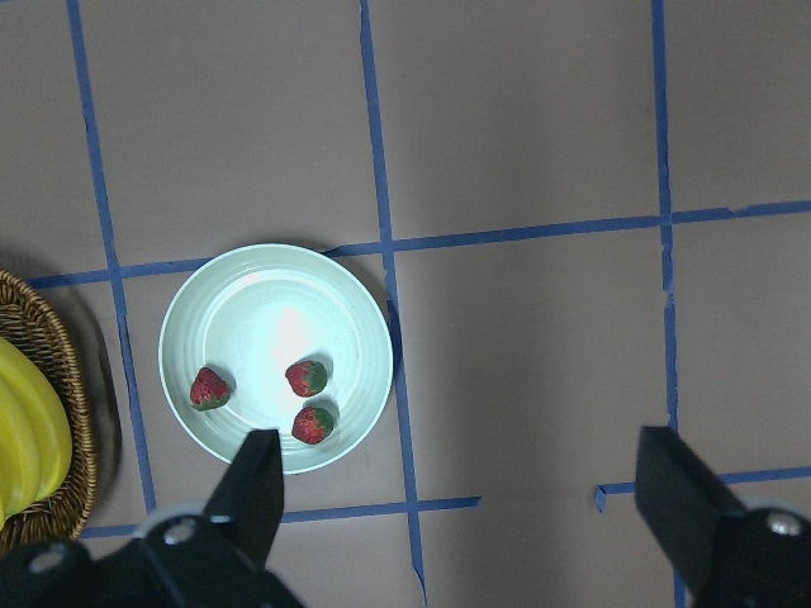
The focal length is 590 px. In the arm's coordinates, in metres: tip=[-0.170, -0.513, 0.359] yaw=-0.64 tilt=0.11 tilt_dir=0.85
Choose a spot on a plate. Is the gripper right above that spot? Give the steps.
Plate: pixel (269, 307)
Where the gripper would land: (435, 307)
Offset right in the picture ~ -0.143 m
Offset up in the picture ~ 0.003 m
Picture right, in the arm's axes = (cos(yaw), sin(yaw)) = (cos(-0.64), sin(-0.64)) = (0.802, -0.597)
Picture up, in the arm's axes = (-sin(yaw), cos(yaw)) = (0.597, 0.802)
Move = offset right * picture right + offset up * picture up = -0.143 * (0.802, -0.597) + 0.003 * (0.597, 0.802) = (-0.113, 0.088) m
Goal = tip + move = (-0.170, -0.513) + (-0.113, 0.088) = (-0.283, -0.425) m
Distance to move = sqrt((-0.113)**2 + 0.088**2) = 0.143 m
Lined up (within 0.02 m)? 0.143 >= 0.02, so no
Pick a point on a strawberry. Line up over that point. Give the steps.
Strawberry: pixel (209, 393)
Where the gripper would land: (435, 307)
Offset right in the picture ~ -0.190 m
Offset up in the picture ~ -0.066 m
Picture right, in the arm's axes = (cos(yaw), sin(yaw)) = (cos(-0.64), sin(-0.64)) = (0.802, -0.597)
Picture up, in the arm's axes = (-sin(yaw), cos(yaw)) = (0.597, 0.802)
Move = offset right * picture right + offset up * picture up = -0.190 * (0.802, -0.597) + (-0.066) * (0.597, 0.802) = (-0.192, 0.060) m
Goal = tip + move = (-0.170, -0.513) + (-0.192, 0.060) = (-0.362, -0.453) m
Distance to move = sqrt((-0.192)**2 + 0.060**2) = 0.201 m
Lined up before the move (within 0.02 m)? 0.201 >= 0.02, so no
